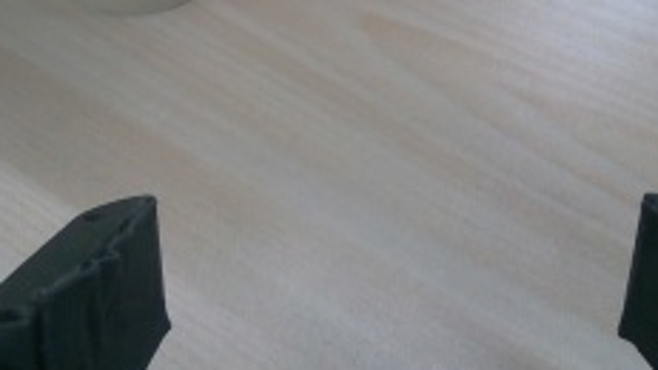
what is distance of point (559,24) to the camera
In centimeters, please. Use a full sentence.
Point (559,24) appears at a camera distance of 18 cm.
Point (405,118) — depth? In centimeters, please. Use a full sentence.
The range from the camera to point (405,118) is 16 cm.
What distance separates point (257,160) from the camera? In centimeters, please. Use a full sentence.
The distance between the lens and point (257,160) is 16 cm.
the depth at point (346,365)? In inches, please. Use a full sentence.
Point (346,365) has a depth from the camera of 5 in.
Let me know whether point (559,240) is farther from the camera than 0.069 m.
yes
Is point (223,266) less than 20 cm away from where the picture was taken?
yes
